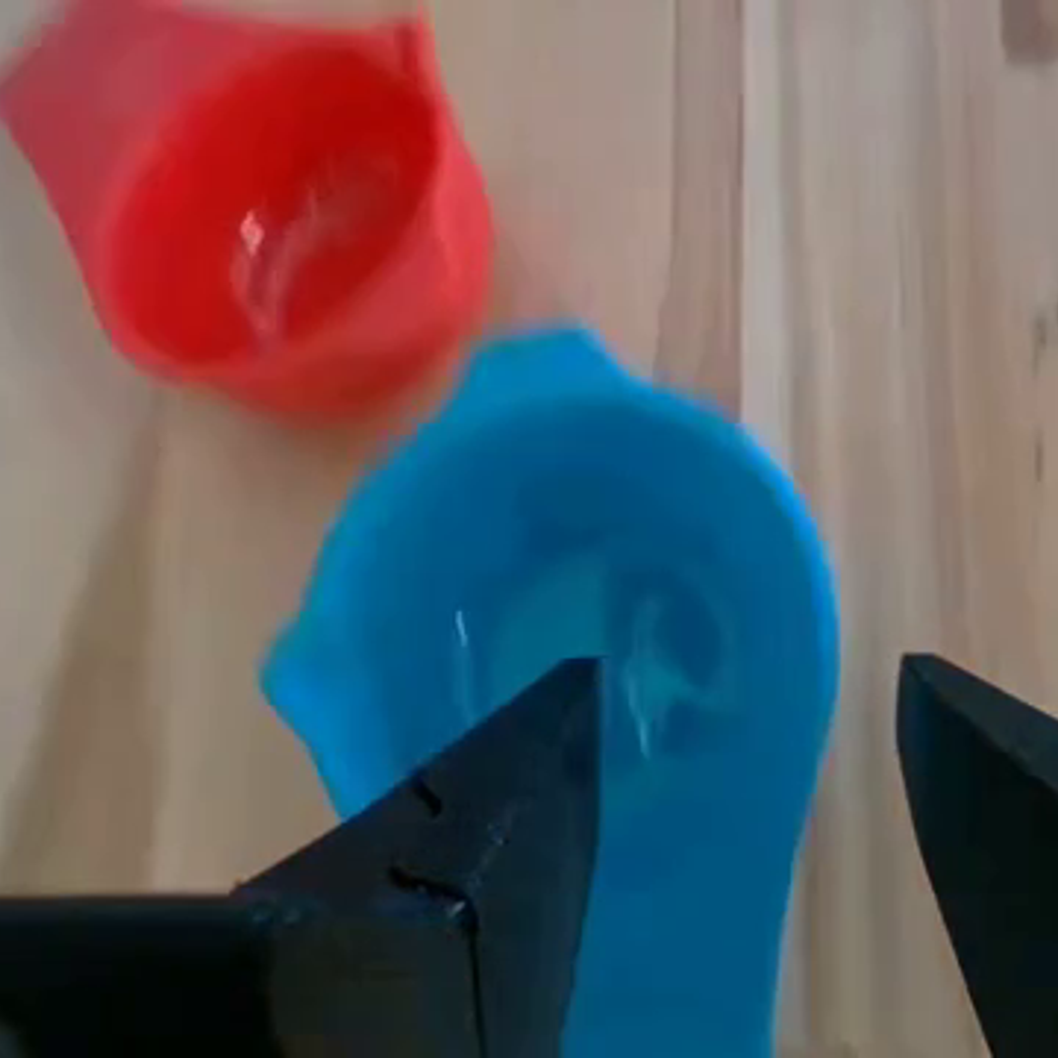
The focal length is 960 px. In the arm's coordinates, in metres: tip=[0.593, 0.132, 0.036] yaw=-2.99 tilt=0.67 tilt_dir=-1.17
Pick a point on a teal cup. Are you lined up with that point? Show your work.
Teal cup: pixel (598, 630)
Spot straight below the gripper: (777, 711)
Gap right in the picture ≈ -0.026 m
Gap up in the picture ≈ 0.013 m
Picture right, in the arm's axes = (cos(yaw), sin(yaw)) = (cos(-2.99), sin(-2.99)) = (-0.989, -0.151)
Picture up, in the arm's axes = (-sin(yaw), cos(yaw)) = (0.151, -0.989)
Move = gap right * picture right + gap up * picture up = -0.026 * (-0.989, -0.151) + 0.013 * (0.151, -0.989) = (0.028, -0.009) m
Goal = tip + move = (0.593, 0.132) + (0.028, -0.009) = (0.621, 0.123) m
Distance to move = sqrt(0.028^2 + (-0.009)^2) = 0.029 m
Lined up (within 0.02 m)? 0.029 >= 0.02, so no
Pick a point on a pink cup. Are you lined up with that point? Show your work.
Pink cup: pixel (257, 207)
Spot straight below the gripper: (777, 711)
Gap right in the picture ≈ -0.086 m
Gap up in the picture ≈ 0.086 m
Picture right, in the arm's axes = (cos(yaw), sin(yaw)) = (cos(-2.99), sin(-2.99)) = (-0.989, -0.151)
Picture up, in the arm's axes = (-sin(yaw), cos(yaw)) = (0.151, -0.989)
Move = gap right * picture right + gap up * picture up = -0.086 * (-0.989, -0.151) + 0.086 * (0.151, -0.989) = (0.098, -0.072) m
Goal = tip + move = (0.593, 0.132) + (0.098, -0.072) = (0.691, 0.060) m
Distance to move = sqrt(0.098^2 + (-0.072)^2) = 0.122 m
Lined up (within 0.02 m)? 0.122 >= 0.02, so no
